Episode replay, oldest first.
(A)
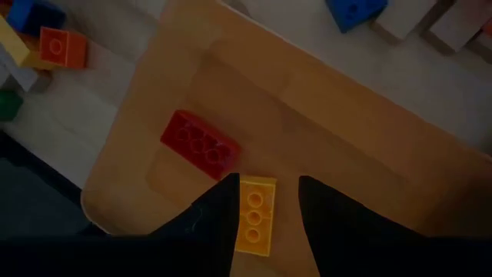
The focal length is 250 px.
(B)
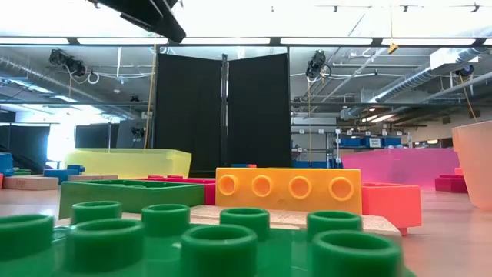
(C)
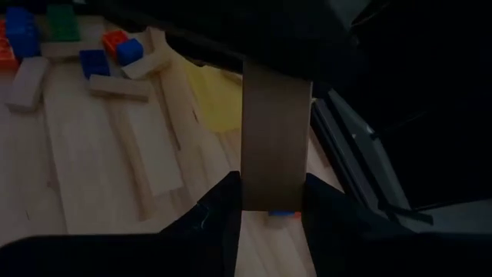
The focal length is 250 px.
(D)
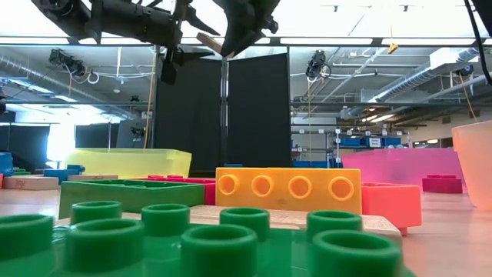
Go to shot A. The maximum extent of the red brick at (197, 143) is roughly 2.7 in.
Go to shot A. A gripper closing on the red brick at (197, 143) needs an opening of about 1.4 in.
